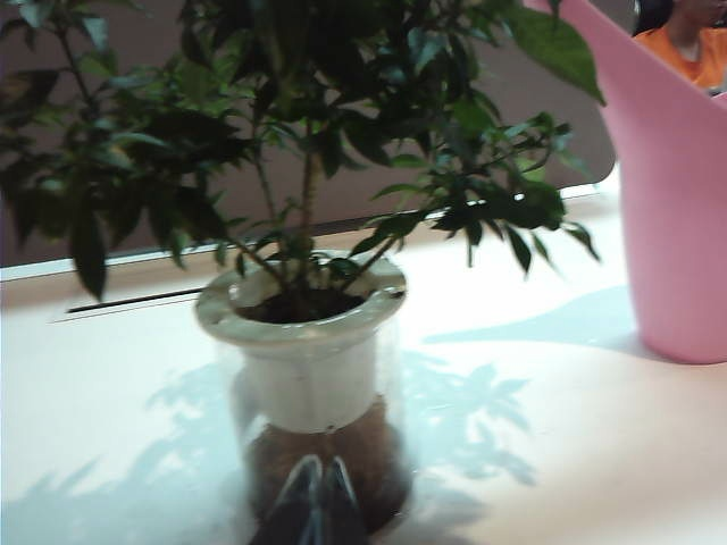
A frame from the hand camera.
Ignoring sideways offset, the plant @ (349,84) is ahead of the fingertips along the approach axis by 98 mm.
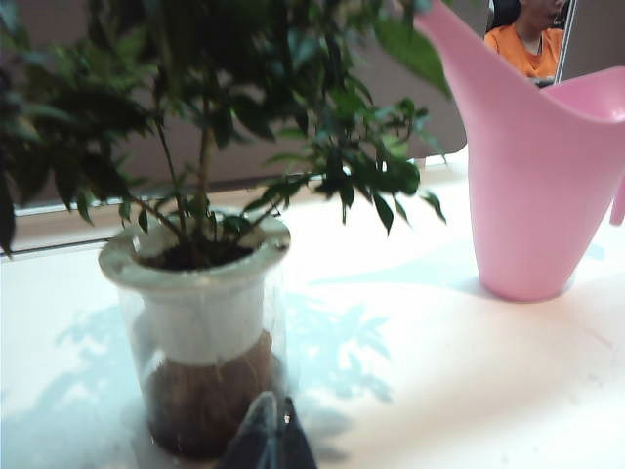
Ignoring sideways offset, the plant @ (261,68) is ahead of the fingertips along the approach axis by 108 mm.
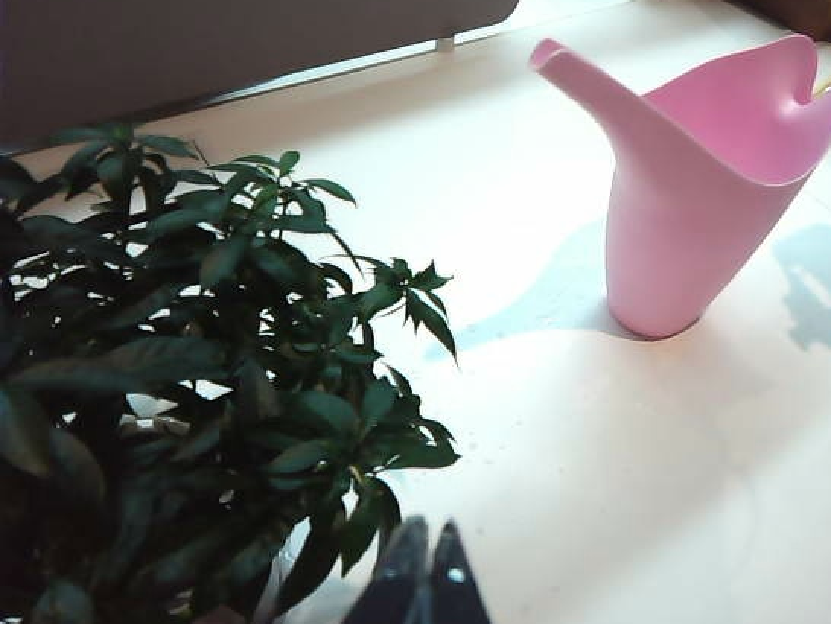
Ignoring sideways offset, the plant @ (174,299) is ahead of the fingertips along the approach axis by 106 mm.
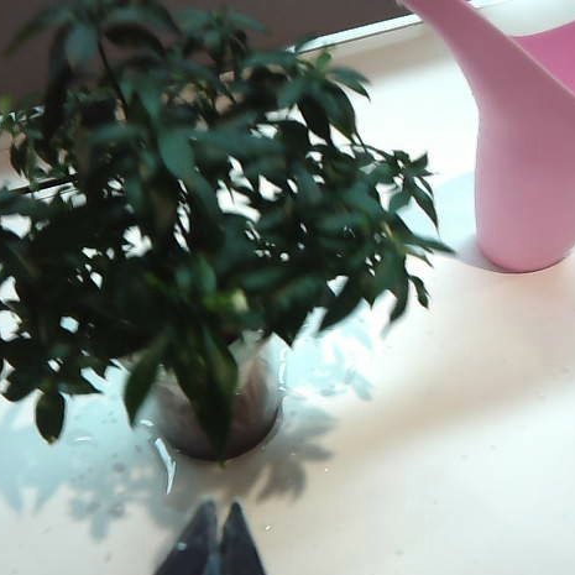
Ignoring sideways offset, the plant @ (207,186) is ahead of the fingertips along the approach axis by 105 mm.
